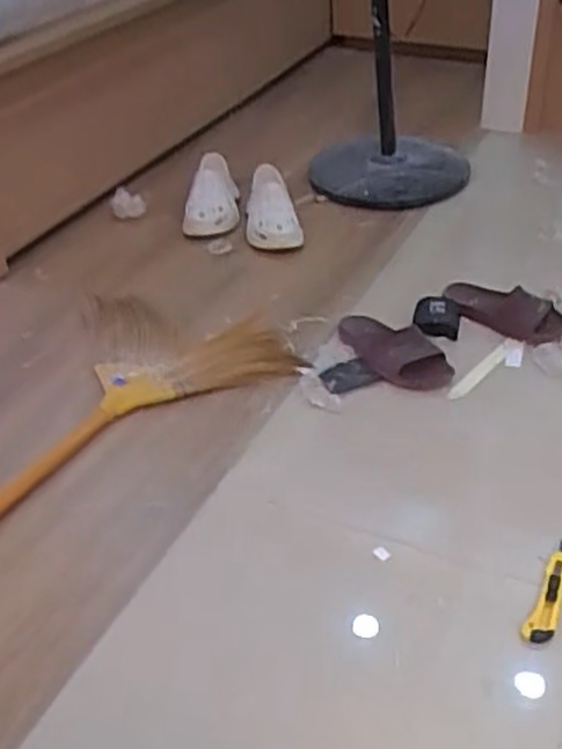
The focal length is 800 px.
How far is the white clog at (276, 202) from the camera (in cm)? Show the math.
Endpoints: (271, 164), (271, 251)
Real size ~ 17.4 cm
Apparent size = 251 - 164 = 87 px
Depth = focal length * real size / apparent size = 800 * 17.4 / 87 = 160.0 cm
